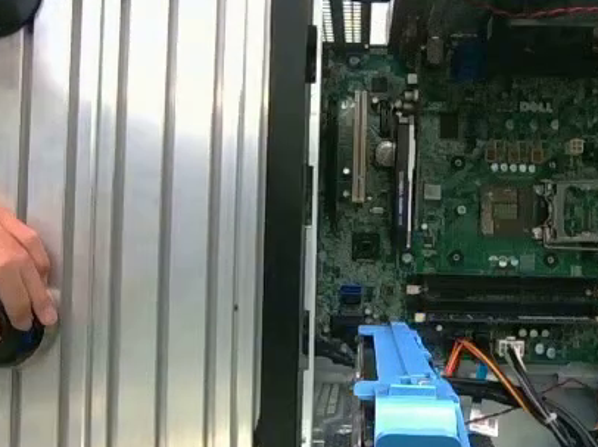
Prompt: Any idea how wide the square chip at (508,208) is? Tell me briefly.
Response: Roughly 45 mm.

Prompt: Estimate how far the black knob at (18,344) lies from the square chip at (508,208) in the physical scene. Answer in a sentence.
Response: They're about 389 mm apart.

